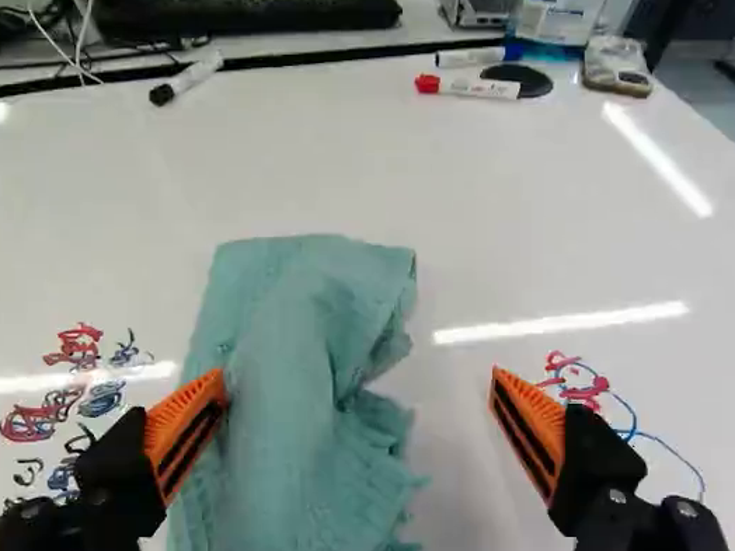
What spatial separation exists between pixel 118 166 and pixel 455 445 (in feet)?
1.314

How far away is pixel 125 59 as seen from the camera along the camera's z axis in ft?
1.566

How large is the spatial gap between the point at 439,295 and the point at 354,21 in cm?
49.2

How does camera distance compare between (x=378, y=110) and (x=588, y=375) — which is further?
(x=378, y=110)

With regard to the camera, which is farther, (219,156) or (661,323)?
(219,156)

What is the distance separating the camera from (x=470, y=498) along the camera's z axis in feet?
0.564

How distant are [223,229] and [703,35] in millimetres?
3172

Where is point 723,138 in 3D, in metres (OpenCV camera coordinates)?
(0.394, -0.152, 0.388)

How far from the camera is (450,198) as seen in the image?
1.044 ft

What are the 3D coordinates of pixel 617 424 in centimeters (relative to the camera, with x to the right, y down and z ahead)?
(14.9, 8.9, 19.7)

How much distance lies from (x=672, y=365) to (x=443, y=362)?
151 mm

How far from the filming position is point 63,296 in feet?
0.801

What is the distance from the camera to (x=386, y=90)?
1.436 ft

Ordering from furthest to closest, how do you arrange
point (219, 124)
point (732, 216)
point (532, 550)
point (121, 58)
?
point (121, 58) > point (219, 124) > point (732, 216) > point (532, 550)

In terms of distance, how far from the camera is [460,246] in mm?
282

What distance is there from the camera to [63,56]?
44.5 cm

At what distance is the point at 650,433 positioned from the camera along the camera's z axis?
0.638 feet
